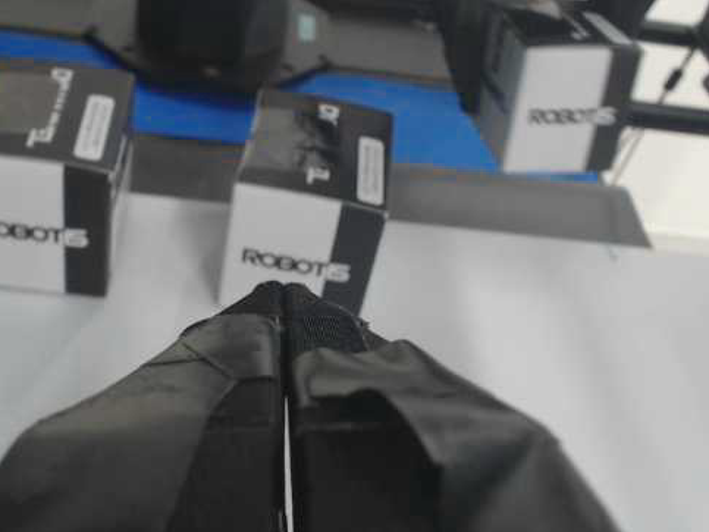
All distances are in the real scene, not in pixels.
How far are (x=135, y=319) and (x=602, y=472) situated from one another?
157mm

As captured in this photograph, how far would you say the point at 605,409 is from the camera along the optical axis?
0.317 metres

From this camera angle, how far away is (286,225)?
0.293 meters

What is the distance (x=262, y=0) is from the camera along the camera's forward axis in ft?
2.343

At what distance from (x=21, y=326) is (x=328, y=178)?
0.359 feet

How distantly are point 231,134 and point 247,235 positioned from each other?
1.252 ft

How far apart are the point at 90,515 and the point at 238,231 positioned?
0.753 ft

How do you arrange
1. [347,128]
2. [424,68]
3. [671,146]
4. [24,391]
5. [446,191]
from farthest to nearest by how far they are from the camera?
[671,146] > [424,68] > [446,191] > [347,128] > [24,391]

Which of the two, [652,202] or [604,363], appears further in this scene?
[652,202]

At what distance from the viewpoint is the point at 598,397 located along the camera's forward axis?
321mm

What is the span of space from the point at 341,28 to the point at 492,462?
80.1 cm

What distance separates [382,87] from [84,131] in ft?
1.652

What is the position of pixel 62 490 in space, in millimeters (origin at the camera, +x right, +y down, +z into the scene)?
(-23, 18, 72)

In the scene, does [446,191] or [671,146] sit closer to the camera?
[446,191]

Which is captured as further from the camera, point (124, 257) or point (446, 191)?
point (446, 191)

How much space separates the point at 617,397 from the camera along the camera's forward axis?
1.059ft

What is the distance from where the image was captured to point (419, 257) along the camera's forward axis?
36.1 cm

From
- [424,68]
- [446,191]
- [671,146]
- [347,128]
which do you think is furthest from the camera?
[671,146]

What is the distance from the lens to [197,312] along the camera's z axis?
31.5cm

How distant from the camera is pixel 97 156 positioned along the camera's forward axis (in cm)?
28.2

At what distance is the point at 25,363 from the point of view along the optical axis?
0.283m

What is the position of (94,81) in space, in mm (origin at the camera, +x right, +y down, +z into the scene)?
(-88, -63, 312)

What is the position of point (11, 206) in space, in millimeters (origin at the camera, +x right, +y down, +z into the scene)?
(-106, -18, 284)
